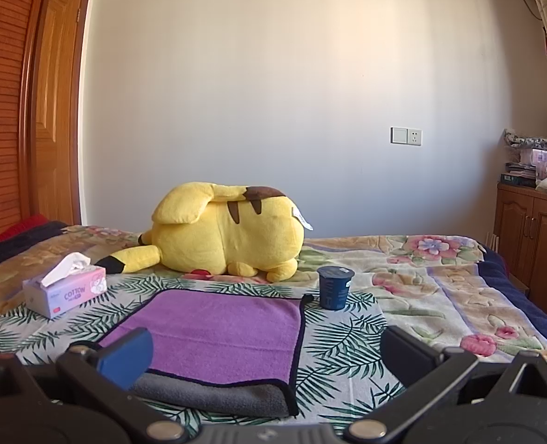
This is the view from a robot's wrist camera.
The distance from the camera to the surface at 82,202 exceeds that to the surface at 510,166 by 0.38 m.
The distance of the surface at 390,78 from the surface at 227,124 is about 0.88 m.
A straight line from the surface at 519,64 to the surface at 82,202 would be 2.74 m long.
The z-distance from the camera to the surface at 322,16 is 1.57 m.
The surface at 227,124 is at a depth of 1.74 m.
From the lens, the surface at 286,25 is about 1.61 m away.
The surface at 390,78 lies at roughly 1.60 m from the camera.
